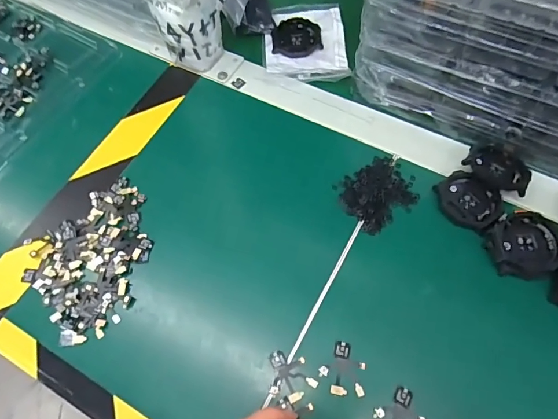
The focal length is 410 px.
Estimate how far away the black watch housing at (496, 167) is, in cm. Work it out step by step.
Endpoints: (470, 148), (527, 186)
True size ≈ 5.9 cm
Size in the image = √((527 - 470)² + (186 - 148)²) = 69 px
Depth = focal length · true size / size in the image = 410 · 5.9 / 69 = 35.1 cm
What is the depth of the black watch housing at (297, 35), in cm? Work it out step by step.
Endpoints: (271, 37), (321, 37)
True size ≈ 5.4 cm
Size in the image = 321 - 271 = 50 px
Depth = focal length · true size / size in the image = 410 · 5.4 / 50 = 44.3 cm
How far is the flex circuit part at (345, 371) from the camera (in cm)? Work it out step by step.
Endpoints: (341, 341), (341, 396)
True size ≈ 3.9 cm
Size in the image = 396 - 341 = 55 px
Depth = focal length · true size / size in the image = 410 · 3.9 / 55 = 29.1 cm
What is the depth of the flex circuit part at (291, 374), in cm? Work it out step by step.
Endpoints: (303, 357), (263, 405)
True size ≈ 4.4 cm
Size in the image = √((303 - 263)² + (405 - 357)²) = 62 px
Depth = focal length · true size / size in the image = 410 · 4.4 / 62 = 29.1 cm
